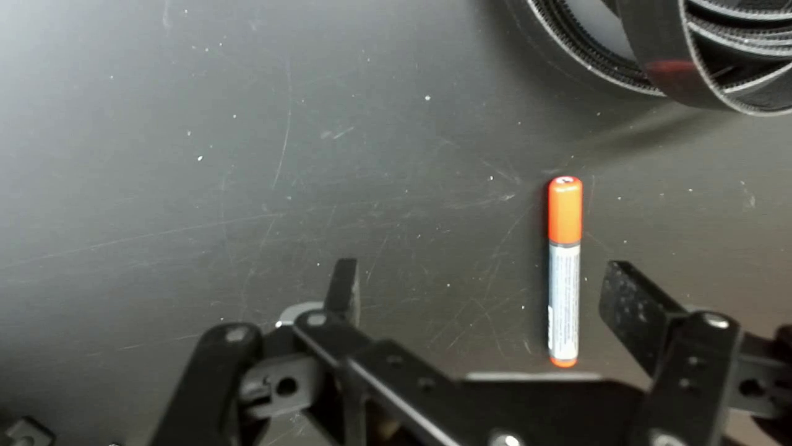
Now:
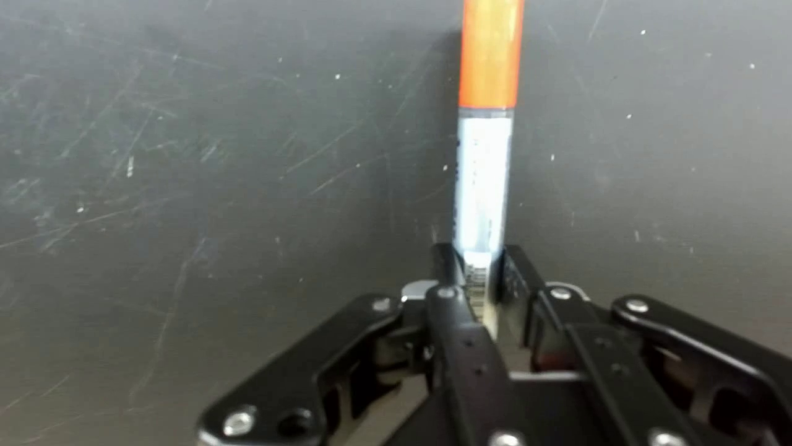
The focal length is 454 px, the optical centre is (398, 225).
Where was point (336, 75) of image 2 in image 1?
[447, 285]
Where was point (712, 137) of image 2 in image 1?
[679, 233]
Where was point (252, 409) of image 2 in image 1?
on the gripper
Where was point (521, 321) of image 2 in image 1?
on the gripper
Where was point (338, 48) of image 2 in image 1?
[445, 272]
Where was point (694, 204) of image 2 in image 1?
[680, 270]
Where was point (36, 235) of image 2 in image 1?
[293, 427]
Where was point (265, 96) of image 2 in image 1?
[409, 310]
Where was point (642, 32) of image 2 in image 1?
[618, 199]
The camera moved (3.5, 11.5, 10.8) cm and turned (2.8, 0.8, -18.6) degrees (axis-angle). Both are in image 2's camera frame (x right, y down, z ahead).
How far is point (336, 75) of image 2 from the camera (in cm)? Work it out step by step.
Match in image 1: (447, 285)
Lens distortion: small
Corrected for the turn = (447, 285) rotated by (-2.8, -0.8, 18.6) degrees = (416, 319)
Shift in y = 319 - 75 = 244 px
Pixels from centre = 319 - 225 = 94 px
Depth = (focal length * move down - pixels from centre * move ahead) / shift = (454 * 11.5 - 94 * 10.8) / 244 = (5221 - 1015.2) / 244 = 4205.8 / 244 = 17.2 cm
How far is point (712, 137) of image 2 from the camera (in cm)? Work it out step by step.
Match in image 1: (679, 233)
Lens distortion: small
Corrected for the turn = (679, 233) rotated by (-2.8, -0.8, 18.6) degrees = (652, 343)
Shift in y = 343 - 137 = 206 px
Pixels from centre = 343 - 225 = 118 px
Depth = (focal length * move down - pixels from centre * move ahead) / shift = (454 * 11.5 - 118 * 10.8) / 206 = (5221 - 1274.4) / 206 = 3946.6 / 206 = 19.2 cm
